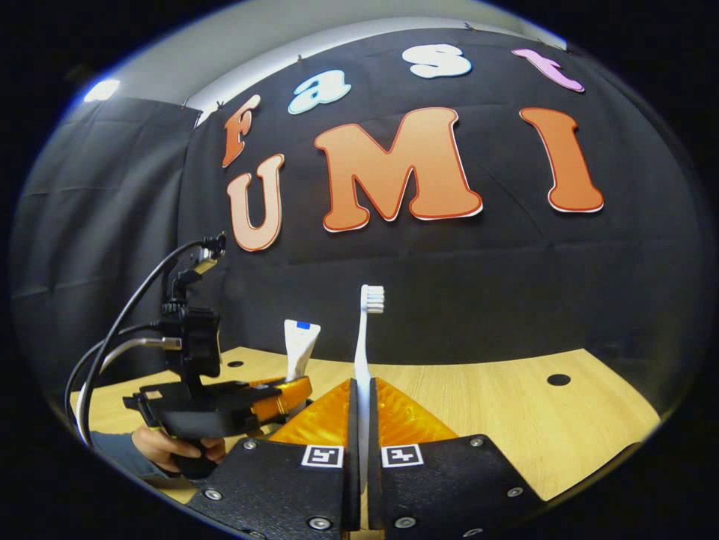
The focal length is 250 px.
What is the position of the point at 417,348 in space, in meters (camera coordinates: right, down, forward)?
(0.136, 0.207, 0.520)

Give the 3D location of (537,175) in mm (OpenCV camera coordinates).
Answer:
(355, -221, 343)

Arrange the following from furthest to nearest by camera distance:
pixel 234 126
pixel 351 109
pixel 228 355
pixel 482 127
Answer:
1. pixel 234 126
2. pixel 228 355
3. pixel 351 109
4. pixel 482 127

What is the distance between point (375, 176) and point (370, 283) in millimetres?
275

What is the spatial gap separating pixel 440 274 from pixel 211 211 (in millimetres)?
845

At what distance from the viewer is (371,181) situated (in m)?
0.50

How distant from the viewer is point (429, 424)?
0.269 feet

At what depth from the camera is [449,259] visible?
46.2 centimetres

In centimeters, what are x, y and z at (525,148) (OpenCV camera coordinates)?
(34.0, -28.9, 34.1)

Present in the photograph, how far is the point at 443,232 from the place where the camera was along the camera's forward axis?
1.500ft

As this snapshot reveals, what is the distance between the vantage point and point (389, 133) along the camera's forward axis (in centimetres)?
46.4

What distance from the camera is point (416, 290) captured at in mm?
502

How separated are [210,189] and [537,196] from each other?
1058 millimetres

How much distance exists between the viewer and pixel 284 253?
650 millimetres

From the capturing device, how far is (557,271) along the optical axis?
1.180ft

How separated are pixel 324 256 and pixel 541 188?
0.53 meters

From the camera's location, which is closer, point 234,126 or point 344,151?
point 344,151

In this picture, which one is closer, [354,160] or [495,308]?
[495,308]

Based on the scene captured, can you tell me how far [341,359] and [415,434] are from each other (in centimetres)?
57.8

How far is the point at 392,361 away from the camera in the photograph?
552 millimetres

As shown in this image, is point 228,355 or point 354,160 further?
point 228,355

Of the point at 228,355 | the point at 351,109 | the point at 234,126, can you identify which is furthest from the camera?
the point at 234,126

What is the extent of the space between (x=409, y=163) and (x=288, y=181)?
1.119ft
